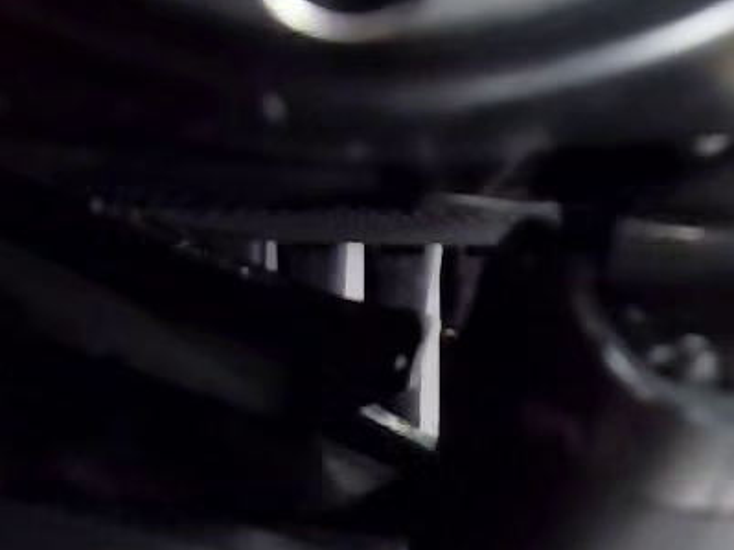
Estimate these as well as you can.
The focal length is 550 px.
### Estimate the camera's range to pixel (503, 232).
Roughly 6.0 centimeters.

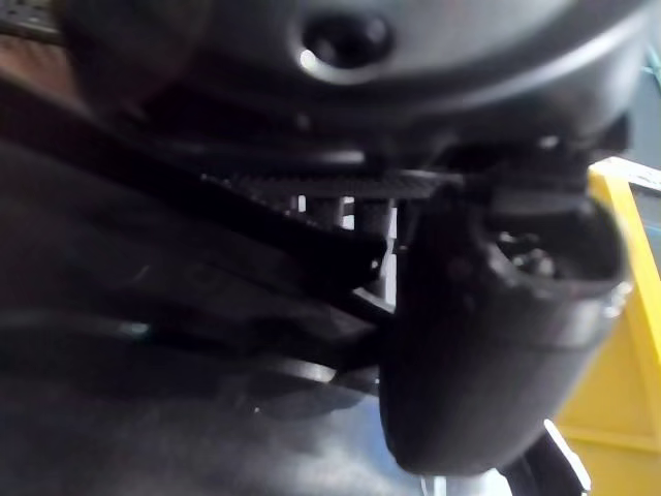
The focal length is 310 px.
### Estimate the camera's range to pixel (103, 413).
Roughly 6.9 centimeters.

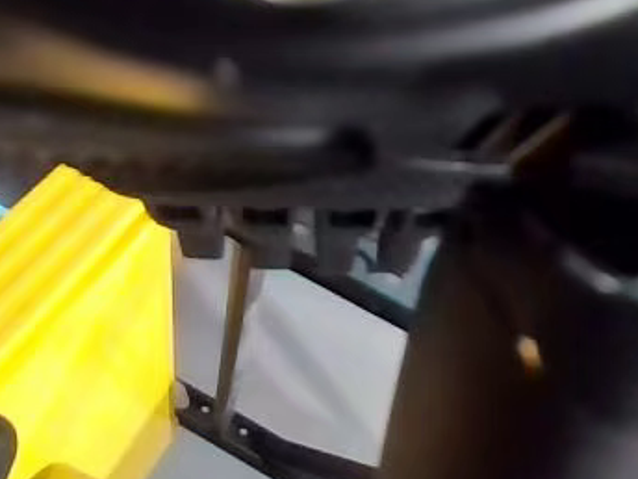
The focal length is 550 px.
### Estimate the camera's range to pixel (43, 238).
Roughly 23.2 centimeters.

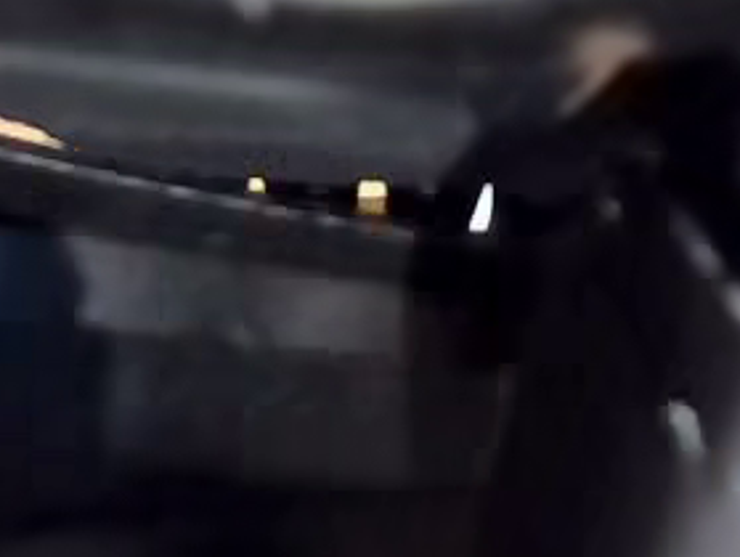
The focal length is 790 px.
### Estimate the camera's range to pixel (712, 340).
Roughly 4.6 centimeters.

